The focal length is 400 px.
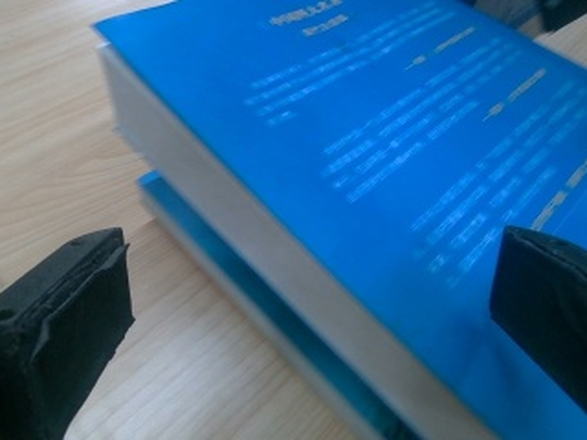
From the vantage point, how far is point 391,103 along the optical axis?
0.158 meters

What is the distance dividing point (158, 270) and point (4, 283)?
0.260 ft

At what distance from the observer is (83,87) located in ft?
0.914

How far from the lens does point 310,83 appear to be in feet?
0.514

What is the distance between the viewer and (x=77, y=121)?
261 millimetres

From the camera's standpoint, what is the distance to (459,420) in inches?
4.31

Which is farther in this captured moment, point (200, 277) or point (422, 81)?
point (200, 277)

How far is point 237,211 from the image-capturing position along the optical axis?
0.453 feet

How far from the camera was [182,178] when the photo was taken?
15.8 cm

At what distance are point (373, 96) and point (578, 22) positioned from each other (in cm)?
38.1

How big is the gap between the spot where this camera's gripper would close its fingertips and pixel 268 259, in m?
0.033

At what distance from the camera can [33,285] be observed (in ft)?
0.206

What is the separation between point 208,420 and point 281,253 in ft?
0.328

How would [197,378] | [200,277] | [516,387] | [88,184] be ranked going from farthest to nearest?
[88,184]
[200,277]
[197,378]
[516,387]

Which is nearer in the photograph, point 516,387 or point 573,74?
point 516,387

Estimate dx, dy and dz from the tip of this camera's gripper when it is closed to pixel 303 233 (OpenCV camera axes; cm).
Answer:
(0.1, 0.2, 0.9)

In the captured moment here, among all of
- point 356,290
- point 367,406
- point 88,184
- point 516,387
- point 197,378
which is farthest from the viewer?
point 88,184

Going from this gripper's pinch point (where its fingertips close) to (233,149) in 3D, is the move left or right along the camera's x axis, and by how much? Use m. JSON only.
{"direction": "left", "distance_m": 0.022}

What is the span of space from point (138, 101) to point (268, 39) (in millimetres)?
60

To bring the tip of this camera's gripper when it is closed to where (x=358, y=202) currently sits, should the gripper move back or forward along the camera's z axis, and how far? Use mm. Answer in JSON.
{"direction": "forward", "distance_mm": 18}

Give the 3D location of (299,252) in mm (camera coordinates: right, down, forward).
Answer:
(2, 10, 122)

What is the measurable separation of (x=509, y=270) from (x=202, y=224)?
137mm

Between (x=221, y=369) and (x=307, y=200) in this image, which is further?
(x=221, y=369)

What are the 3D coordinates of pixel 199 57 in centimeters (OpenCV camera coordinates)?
(-3.7, -6.3, 15.3)

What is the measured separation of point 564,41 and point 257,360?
16.07 inches

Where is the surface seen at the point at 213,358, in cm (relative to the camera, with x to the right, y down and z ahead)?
(-4.0, 6.8, 19.3)

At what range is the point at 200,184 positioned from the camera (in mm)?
149
